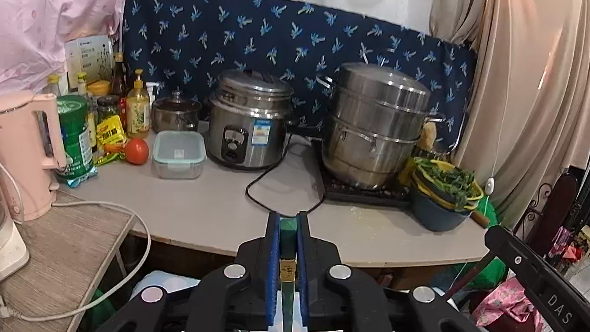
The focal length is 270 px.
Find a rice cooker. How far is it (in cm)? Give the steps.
Location: (250, 123)
Endpoints: (209, 113), (285, 129)
Size in the image = √((285 − 209)² + (129 − 113)²) = 78 px
Physical size ≈ 22.6 cm
Distance from the camera = focal length × physical size / size in the image = 270 × 22.6 / 78 = 78.2 cm
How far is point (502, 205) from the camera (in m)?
1.047
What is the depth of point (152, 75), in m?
0.964
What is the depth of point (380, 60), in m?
0.942
